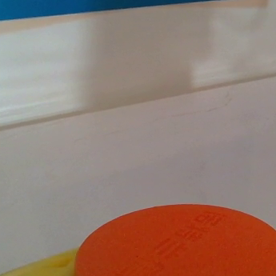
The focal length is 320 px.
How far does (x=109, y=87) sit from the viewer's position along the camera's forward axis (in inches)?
18.22

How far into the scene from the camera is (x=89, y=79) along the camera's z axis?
450mm

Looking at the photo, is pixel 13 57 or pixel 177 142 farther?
pixel 13 57

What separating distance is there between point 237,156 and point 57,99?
0.846ft

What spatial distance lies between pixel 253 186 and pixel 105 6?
29.0 cm

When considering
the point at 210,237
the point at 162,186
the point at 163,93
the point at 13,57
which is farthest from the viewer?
the point at 163,93

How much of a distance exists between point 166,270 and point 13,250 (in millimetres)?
217

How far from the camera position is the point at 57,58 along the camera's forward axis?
42.6cm

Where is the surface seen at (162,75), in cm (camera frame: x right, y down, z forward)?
(3.8, -9.4, 47.7)

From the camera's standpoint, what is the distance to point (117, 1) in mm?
414

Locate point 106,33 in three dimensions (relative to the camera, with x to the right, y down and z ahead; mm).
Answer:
(-41, -137, 428)

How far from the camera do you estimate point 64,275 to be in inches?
2.83

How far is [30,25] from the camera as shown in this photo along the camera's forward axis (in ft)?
1.31

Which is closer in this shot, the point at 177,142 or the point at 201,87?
the point at 177,142

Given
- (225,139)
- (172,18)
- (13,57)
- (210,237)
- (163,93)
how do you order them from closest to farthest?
1. (210,237)
2. (225,139)
3. (13,57)
4. (172,18)
5. (163,93)

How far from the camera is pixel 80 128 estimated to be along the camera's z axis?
411 millimetres

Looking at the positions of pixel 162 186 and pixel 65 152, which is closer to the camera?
pixel 162 186

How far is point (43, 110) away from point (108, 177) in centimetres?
18.2

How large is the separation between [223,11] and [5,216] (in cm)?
39.2

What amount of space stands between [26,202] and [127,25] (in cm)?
26.3

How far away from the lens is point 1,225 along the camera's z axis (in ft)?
0.90

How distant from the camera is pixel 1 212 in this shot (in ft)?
0.95

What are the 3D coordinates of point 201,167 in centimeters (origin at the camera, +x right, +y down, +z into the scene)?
(6.4, 3.0, 31.4)
